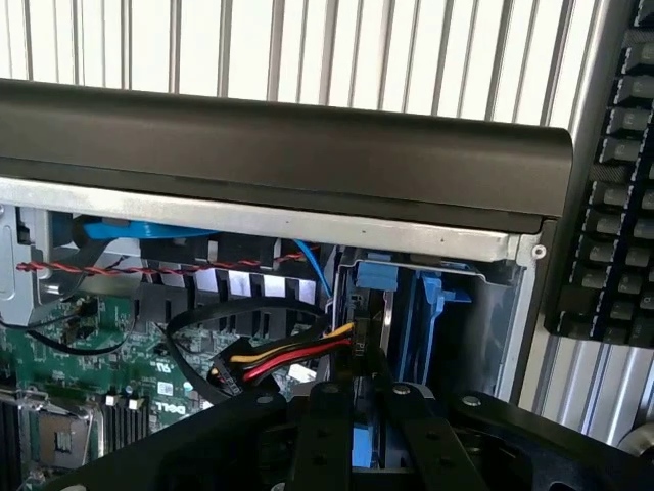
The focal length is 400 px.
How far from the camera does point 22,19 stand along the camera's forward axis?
0.32 m

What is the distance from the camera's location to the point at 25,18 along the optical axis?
315 mm

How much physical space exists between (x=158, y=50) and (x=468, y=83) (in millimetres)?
239

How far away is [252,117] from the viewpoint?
0.14m

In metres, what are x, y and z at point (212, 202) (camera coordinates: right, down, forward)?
(-0.043, -0.018, 0.150)

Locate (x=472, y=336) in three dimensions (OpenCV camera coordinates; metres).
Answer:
(0.075, 0.044, 0.205)

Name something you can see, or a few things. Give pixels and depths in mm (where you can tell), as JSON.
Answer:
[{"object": "disk", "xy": [368, 448]}, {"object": "keyboard", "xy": [613, 205], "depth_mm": 262}]

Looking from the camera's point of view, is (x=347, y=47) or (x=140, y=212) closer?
(x=140, y=212)

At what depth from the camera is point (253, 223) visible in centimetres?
15.0

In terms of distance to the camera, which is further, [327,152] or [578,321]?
[578,321]

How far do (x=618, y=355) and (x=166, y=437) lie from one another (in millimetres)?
359

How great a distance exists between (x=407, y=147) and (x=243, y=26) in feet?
0.76

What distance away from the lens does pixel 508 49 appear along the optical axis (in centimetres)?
28.9

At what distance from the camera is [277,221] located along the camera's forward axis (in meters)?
0.15

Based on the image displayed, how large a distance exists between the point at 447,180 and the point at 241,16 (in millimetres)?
249

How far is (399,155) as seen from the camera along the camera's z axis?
0.454 ft

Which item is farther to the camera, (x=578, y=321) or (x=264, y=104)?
(x=578, y=321)

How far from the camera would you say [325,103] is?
0.31 m
